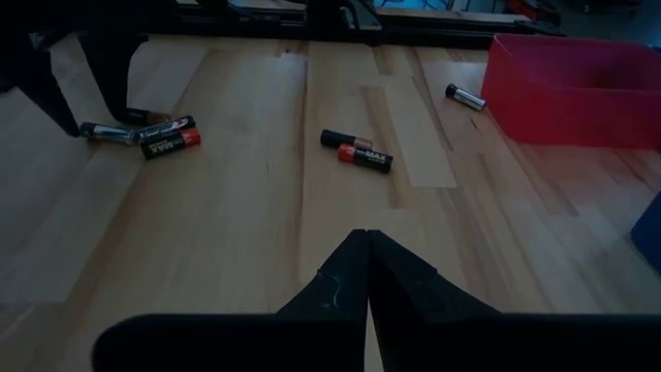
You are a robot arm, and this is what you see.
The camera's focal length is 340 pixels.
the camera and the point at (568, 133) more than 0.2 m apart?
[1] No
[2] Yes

[2] Yes

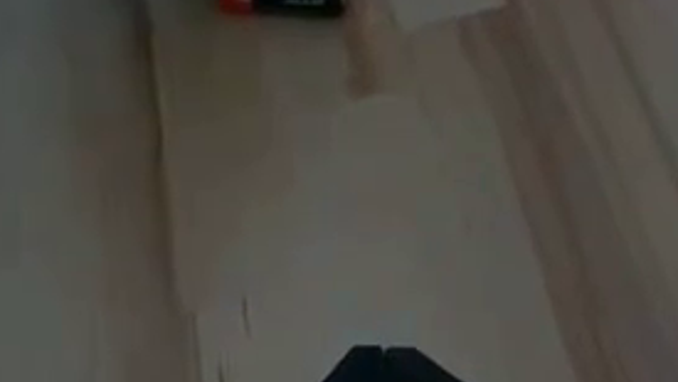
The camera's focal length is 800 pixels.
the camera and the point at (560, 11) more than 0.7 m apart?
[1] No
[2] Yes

[1] No

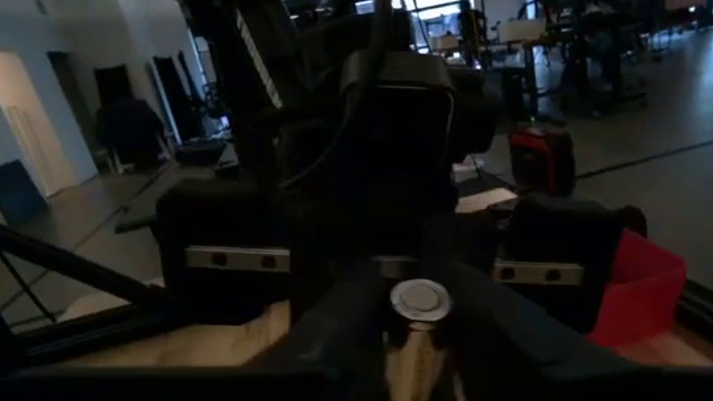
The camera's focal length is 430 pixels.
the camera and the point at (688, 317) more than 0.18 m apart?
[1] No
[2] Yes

[2] Yes

